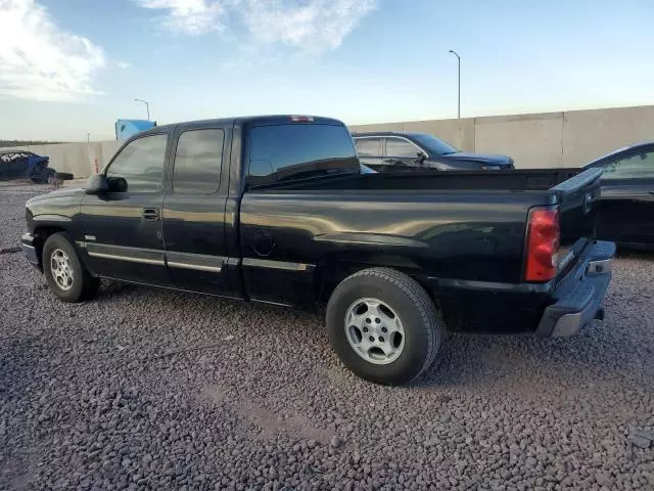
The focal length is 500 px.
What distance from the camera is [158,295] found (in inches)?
214

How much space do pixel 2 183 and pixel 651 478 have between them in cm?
3005

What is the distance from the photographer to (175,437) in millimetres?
2820

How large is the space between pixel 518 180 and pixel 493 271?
2.00 meters

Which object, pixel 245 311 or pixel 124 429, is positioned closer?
pixel 124 429

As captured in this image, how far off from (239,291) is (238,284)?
0.21 ft

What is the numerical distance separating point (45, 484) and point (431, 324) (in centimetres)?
225

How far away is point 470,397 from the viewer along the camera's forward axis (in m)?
3.18

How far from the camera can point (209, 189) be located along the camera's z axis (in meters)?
4.00

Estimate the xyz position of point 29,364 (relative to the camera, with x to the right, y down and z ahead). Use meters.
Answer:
(-2.26, 0.90, 3.80)

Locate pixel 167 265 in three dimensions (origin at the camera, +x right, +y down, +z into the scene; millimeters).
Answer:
(-1363, 170, 4270)

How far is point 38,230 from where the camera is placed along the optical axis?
543 centimetres

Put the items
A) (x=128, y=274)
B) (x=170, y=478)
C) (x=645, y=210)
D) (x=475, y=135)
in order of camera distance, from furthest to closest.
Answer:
(x=475, y=135), (x=645, y=210), (x=128, y=274), (x=170, y=478)

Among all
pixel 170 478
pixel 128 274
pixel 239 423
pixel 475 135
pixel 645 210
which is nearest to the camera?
pixel 170 478

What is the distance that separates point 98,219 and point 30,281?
2.19m

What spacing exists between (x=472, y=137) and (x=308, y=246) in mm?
19783

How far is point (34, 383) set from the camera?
3.51 meters

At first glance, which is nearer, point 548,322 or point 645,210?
point 548,322

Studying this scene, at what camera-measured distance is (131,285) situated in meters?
5.79

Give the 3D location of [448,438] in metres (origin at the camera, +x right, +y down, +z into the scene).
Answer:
(0.67, 1.06, 2.76)

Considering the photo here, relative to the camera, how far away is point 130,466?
2.58 meters

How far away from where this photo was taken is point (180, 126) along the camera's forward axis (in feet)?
14.1

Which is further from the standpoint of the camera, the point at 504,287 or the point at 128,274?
the point at 128,274
